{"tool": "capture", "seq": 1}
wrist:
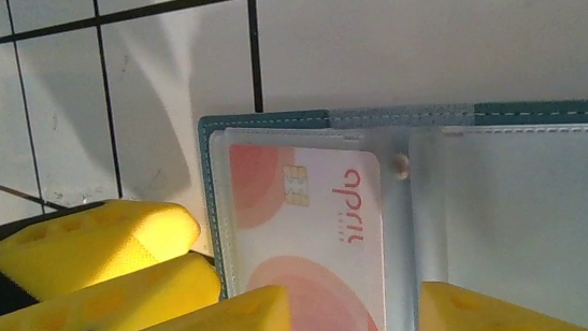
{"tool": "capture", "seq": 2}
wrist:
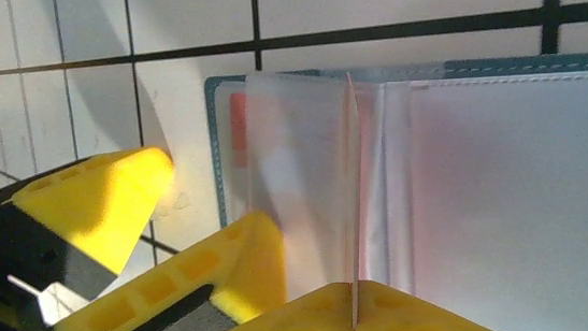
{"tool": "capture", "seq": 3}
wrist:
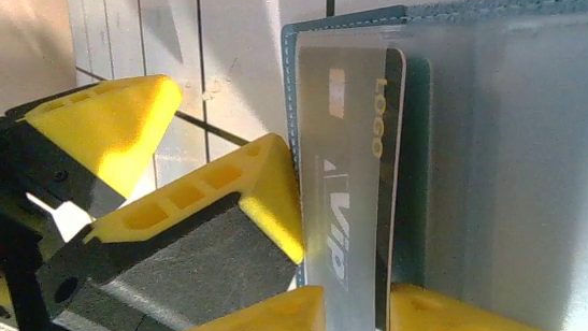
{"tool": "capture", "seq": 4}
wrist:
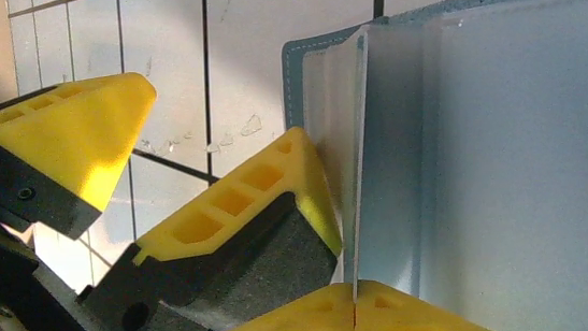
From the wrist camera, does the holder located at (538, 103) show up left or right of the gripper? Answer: Confirmed: right.
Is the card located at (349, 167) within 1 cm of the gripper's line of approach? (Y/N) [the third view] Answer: N
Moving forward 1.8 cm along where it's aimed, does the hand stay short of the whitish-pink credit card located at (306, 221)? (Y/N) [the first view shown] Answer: Y
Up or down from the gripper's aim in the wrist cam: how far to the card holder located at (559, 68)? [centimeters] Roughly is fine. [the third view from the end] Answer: Jog 5 cm up.
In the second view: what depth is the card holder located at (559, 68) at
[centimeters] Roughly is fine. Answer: Close to 9 cm.
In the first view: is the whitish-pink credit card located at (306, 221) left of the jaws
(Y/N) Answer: Y
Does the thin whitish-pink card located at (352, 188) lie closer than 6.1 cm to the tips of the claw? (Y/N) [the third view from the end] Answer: Y
